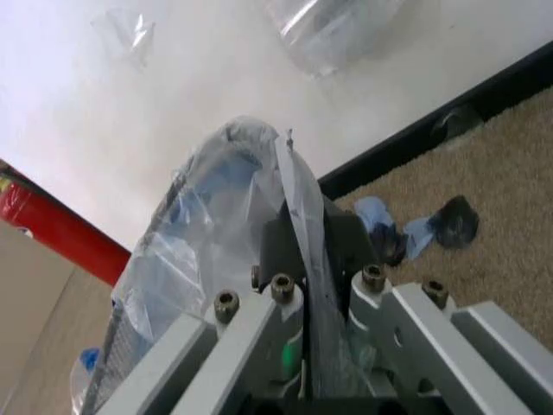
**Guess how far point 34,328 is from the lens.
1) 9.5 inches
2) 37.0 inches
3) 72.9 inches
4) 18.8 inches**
3

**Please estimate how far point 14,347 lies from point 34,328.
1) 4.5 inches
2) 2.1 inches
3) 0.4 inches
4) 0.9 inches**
1

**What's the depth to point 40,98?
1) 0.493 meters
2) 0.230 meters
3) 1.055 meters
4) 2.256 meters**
1

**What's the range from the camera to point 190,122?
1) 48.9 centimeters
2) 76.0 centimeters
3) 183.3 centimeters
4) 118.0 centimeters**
1

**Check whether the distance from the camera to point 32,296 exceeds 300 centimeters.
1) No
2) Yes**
1

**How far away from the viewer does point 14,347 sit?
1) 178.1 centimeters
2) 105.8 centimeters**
1

